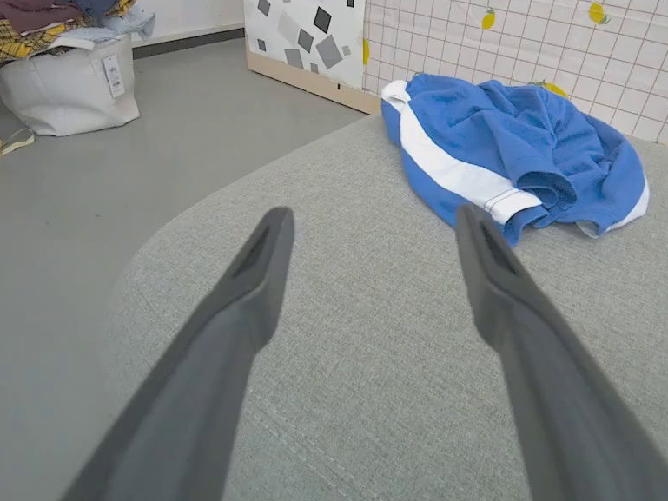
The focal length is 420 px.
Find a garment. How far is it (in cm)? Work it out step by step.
Location: (516, 149)
Opposite edges: (400, 152), (645, 177)
Size in the image = sqrt((645 - 400)**2 + (177 - 152)**2) = 246 px
Physical size ~ 19.9 cm
Depth = focal length * physical size / size in the image = 420 * 19.9 / 246 = 34.0 cm
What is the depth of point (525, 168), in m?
0.304
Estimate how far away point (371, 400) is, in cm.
21.7
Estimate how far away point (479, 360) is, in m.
0.232
